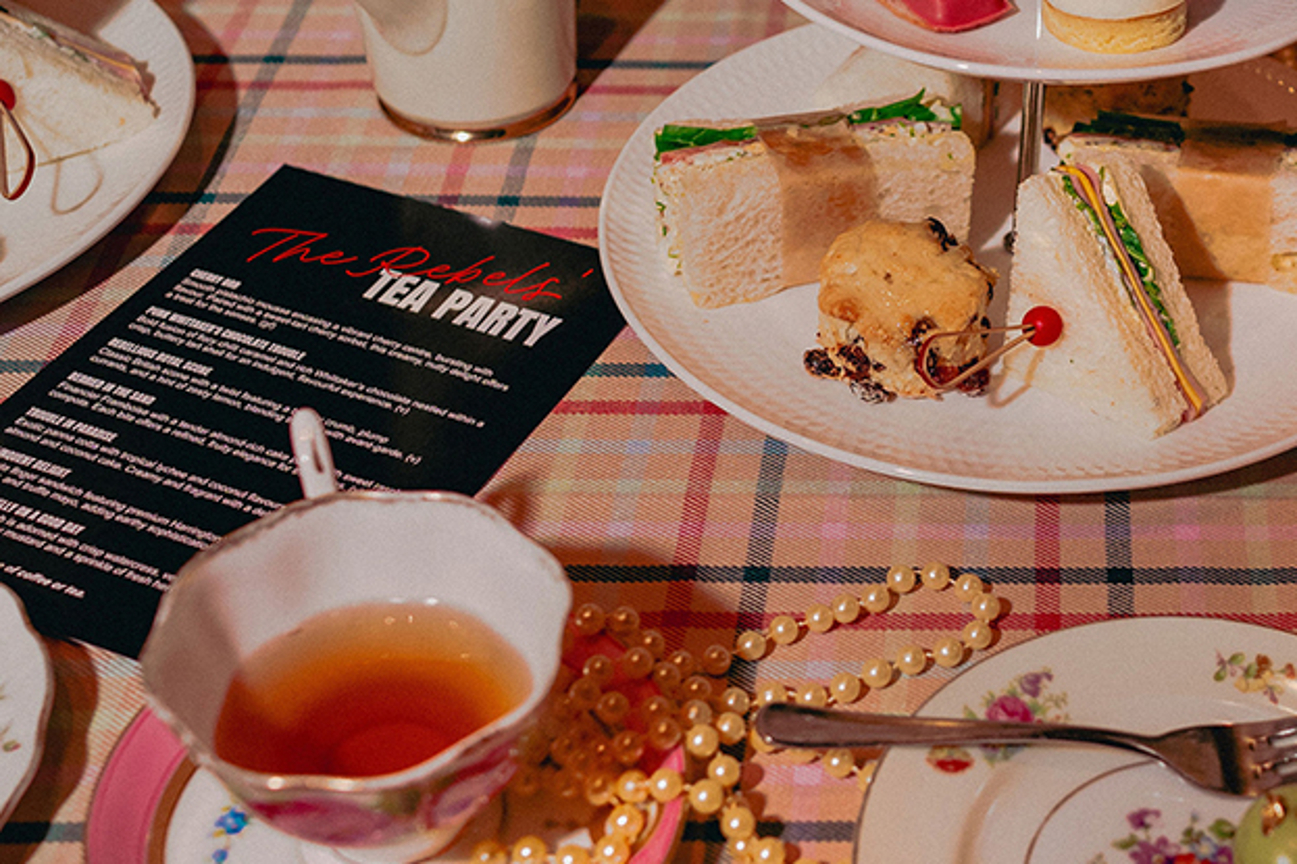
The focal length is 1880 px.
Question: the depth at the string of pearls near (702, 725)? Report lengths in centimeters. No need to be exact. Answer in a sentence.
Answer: In camera coordinates, the string of pearls near (702, 725) has a depth of 50 cm.

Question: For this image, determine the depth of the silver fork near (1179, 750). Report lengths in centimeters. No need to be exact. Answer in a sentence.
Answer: The silver fork near (1179, 750) is at a depth of 47 cm.

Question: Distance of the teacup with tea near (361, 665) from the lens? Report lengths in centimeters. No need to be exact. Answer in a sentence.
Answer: The photo places the teacup with tea near (361, 665) at a depth of 47 cm.

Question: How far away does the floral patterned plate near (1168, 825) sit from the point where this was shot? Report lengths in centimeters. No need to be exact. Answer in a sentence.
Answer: The distance between the lens and the floral patterned plate near (1168, 825) is 47 cm.

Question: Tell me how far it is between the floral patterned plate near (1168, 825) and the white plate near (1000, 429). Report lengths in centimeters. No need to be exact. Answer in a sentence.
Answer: A string stretched from the floral patterned plate near (1168, 825) to the white plate near (1000, 429) would measure 15 cm.

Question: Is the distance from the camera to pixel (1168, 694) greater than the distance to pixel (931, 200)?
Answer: Nope

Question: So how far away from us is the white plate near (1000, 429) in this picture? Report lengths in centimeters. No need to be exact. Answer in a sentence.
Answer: From where the picture was taken, the white plate near (1000, 429) is about 58 cm away.

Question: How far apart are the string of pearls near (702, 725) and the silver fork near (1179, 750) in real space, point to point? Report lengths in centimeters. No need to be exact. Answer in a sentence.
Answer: The distance of the string of pearls near (702, 725) from the silver fork near (1179, 750) is about 13 cm.

